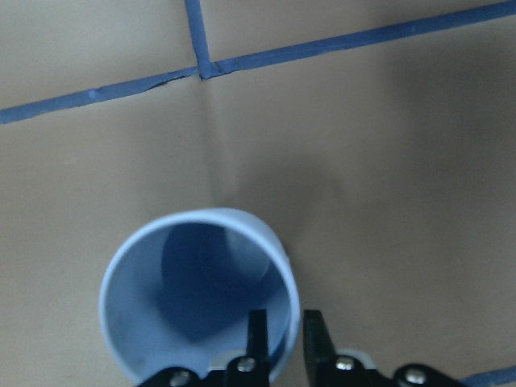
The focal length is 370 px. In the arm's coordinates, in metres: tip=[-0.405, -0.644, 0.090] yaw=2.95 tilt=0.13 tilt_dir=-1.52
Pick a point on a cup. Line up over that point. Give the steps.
Cup: at (183, 284)
Spot straight below the gripper: (289, 328)
Gap right in the picture ≈ -0.055 m
Gap up in the picture ≈ 0.011 m
Picture right, in the arm's axes = (cos(yaw), sin(yaw)) = (cos(2.95), sin(2.95)) = (-0.982, 0.190)
Picture up, in the arm's axes = (-sin(yaw), cos(yaw)) = (-0.190, -0.982)
Move = gap right × picture right + gap up × picture up = -0.055 × (-0.982, 0.190) + 0.011 × (-0.190, -0.982) = (0.052, -0.021) m
Target = tip + move = (-0.405, -0.644) + (0.052, -0.021) = (-0.353, -0.665) m
Distance to move = √(0.052² + (-0.021)²) = 0.056 m
Already lined up (within 0.02 m)? 0.056 ≥ 0.02, so no
